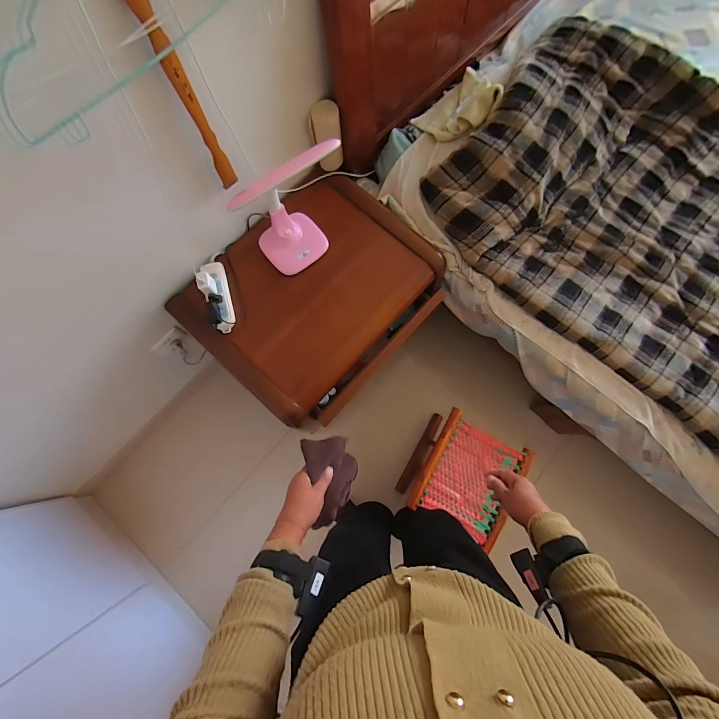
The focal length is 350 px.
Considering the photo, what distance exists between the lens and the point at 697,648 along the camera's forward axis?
152.6 cm

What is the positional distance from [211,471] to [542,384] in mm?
1167

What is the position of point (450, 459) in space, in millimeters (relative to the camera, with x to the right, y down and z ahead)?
(260, 287, 1005)

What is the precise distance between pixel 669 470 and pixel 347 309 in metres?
0.931

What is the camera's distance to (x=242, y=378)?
0.834 m

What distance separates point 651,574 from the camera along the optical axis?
1.621m

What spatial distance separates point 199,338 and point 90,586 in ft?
2.559

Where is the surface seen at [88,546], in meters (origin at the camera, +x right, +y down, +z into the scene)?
(-0.801, 0.553, 1.037)

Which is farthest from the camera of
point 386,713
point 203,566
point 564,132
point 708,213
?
point 203,566

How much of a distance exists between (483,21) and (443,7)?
10.10 inches

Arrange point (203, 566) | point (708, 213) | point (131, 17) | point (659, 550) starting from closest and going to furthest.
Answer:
1. point (131, 17)
2. point (708, 213)
3. point (203, 566)
4. point (659, 550)

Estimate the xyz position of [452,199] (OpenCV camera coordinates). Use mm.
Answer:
(230, -396, 864)

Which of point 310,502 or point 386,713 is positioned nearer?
point 386,713

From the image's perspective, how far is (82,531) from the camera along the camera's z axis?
3.475 ft

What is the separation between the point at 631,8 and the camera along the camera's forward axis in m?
1.079

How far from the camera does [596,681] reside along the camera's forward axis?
22.0 cm

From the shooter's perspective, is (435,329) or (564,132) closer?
(564,132)

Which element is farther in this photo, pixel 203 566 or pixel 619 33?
pixel 203 566

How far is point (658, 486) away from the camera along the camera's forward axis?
99.3 cm

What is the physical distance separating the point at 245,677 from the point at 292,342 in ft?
2.042

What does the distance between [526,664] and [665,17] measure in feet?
5.662

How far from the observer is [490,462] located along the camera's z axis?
1006 mm

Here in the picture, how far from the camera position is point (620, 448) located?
39.24 inches
